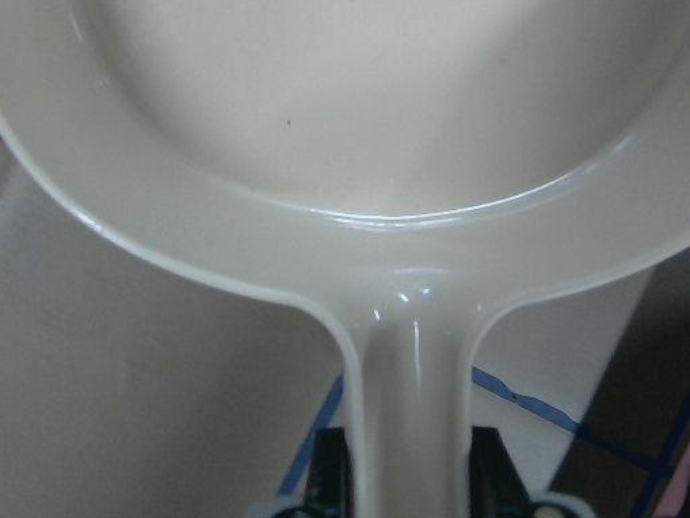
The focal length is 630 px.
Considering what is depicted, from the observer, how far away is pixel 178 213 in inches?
6.66

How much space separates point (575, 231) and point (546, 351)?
28.7 cm

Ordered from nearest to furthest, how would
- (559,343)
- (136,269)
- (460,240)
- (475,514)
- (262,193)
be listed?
(475,514) < (460,240) < (262,193) < (136,269) < (559,343)

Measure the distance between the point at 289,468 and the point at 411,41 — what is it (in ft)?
1.00

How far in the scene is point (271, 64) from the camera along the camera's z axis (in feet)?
0.66

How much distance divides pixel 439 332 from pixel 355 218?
0.209ft

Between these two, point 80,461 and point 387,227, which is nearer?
point 387,227

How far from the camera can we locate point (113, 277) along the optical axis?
0.39 meters

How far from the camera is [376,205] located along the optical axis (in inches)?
8.07

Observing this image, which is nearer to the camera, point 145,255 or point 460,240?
point 145,255

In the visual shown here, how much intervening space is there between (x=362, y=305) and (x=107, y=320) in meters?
0.29

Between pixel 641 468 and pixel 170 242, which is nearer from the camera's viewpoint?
pixel 170 242

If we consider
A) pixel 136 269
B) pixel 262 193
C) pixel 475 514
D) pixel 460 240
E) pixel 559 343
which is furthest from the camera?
pixel 559 343

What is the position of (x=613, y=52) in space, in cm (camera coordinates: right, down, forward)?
(8.7, -6.7, 20.0)

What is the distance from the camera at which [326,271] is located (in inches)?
6.31

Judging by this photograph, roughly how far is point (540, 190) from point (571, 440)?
299 millimetres

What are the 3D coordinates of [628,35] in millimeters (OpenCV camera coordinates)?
(91, -72, 199)

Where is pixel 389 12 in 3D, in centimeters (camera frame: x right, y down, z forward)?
(1.4, -7.8, 19.7)

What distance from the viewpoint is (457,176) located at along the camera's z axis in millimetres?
206

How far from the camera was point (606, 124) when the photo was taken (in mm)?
201

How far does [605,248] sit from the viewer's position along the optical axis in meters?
0.16

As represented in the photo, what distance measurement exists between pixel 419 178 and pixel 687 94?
0.278 ft

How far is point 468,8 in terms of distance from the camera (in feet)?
0.65
